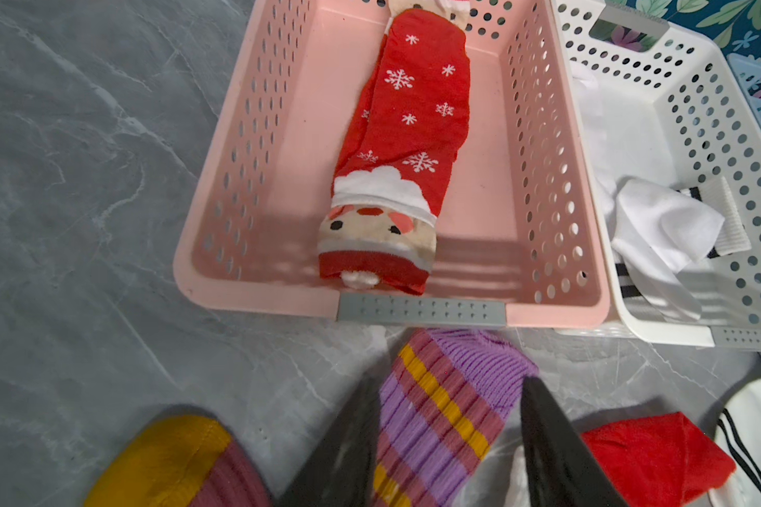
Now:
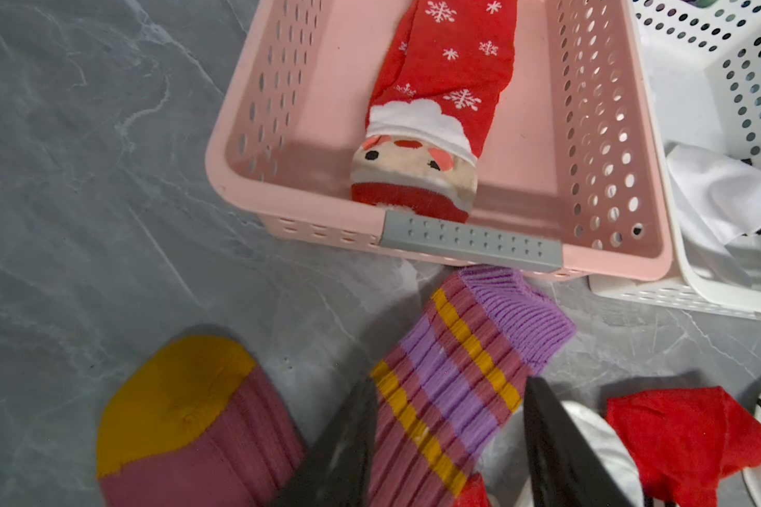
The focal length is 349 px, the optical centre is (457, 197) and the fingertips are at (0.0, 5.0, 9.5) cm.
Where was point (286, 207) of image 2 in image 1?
[248, 301]
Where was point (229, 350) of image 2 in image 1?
[205, 428]
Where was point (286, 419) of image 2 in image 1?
[261, 491]
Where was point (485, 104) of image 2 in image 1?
[442, 165]
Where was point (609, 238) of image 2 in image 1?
[560, 283]
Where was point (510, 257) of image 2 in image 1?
[457, 322]
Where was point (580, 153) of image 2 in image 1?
[534, 201]
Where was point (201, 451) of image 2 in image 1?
out of view
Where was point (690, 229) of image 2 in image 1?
[641, 263]
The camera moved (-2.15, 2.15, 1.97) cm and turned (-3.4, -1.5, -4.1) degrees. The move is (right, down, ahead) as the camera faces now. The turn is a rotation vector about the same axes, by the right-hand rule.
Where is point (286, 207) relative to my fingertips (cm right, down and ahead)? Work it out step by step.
In image 1: (248, 301)
Lens distortion: small, but non-square pixels can throw off triangulation
Depth by eye ≈ 12.5 cm
Right of the camera = (x − centre x) × depth / focal length = (286 − 457) × 12.5 / 349 = -6.1 cm
Down from the camera = (y − centre y) × depth / focal length = (207 − 197) × 12.5 / 349 = 0.4 cm
Offset = (right, down, depth) − fingertips = (-6.1, 0.4, 12.5) − (0.0, 5.0, 9.5) = (-6.1, -4.6, 3.0) cm
Would closing now pinch that exact spot? no
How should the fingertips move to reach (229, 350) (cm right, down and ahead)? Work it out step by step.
In image 1: (205, 428)
Lens distortion: small, but non-square pixels can throw off triangulation
Depth by eye ≈ 16.7 cm
Right of the camera ≈ -10.9 cm
Down from the camera ≈ 6.9 cm
Offset = (right, down, depth) − fingertips = (-10.9, 6.9, 16.7) − (0.0, 5.0, 9.5) = (-10.9, 1.9, 7.2) cm
Would closing now pinch that exact spot? no
